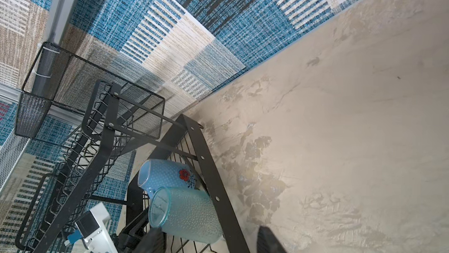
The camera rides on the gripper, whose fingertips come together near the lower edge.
Quick one: is the blue mug at (167,173) leftward of the tool tip? Reply YES or NO.
YES.
How far is it, along the gripper's heading, from the fingertips to the blue mug at (167,173) in cm?
28.2 cm.
